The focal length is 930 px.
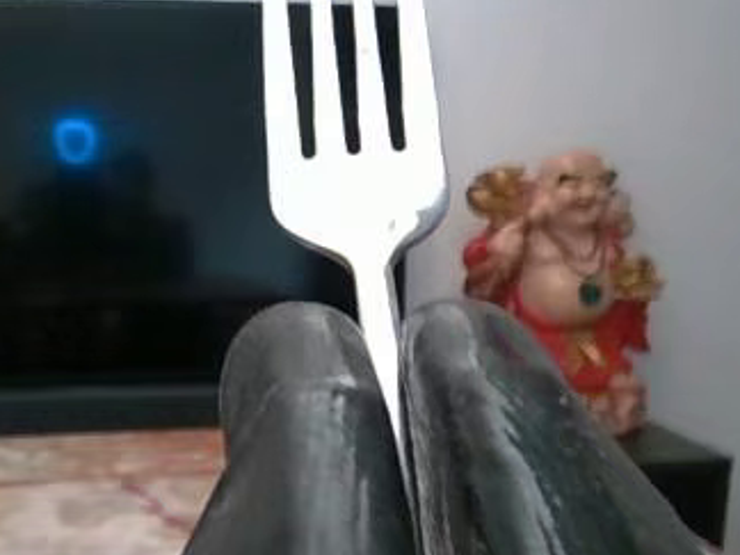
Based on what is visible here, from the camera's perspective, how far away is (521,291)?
60.15 inches

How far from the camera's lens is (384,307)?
10.4 cm

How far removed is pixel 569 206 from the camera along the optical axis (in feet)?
4.984

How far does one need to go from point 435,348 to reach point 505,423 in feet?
0.057

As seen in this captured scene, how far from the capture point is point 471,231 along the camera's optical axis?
1674mm

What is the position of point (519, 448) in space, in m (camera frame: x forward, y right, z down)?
(0.069, 0.011, 0.013)

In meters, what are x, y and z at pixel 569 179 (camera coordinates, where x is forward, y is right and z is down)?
(1.517, 0.307, -0.151)

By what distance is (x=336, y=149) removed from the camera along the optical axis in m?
0.127

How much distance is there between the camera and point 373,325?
0.338ft

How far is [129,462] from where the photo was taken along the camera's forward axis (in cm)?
77.8

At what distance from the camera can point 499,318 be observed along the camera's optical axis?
0.094 meters
